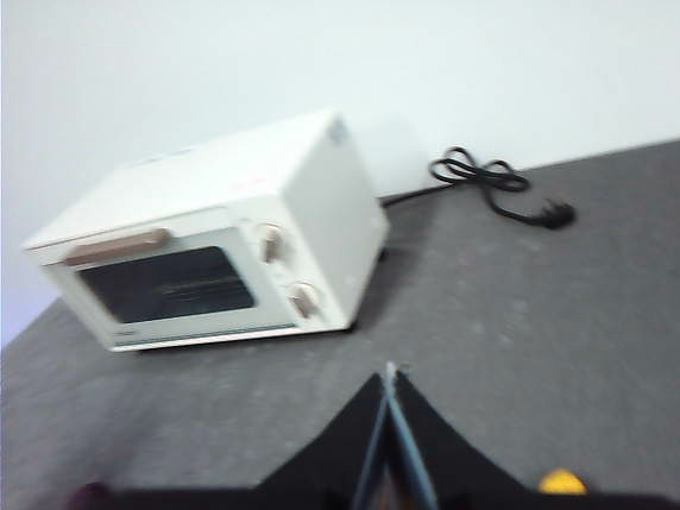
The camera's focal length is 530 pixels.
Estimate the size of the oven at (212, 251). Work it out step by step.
True size ≈ 41.6 cm
Endpoints: (60, 293), (381, 206)
Size in the image = √((381 − 60)² + (293 − 206)²) = 333 px
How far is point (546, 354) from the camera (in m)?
0.502
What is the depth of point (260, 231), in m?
0.530
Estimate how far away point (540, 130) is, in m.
0.763
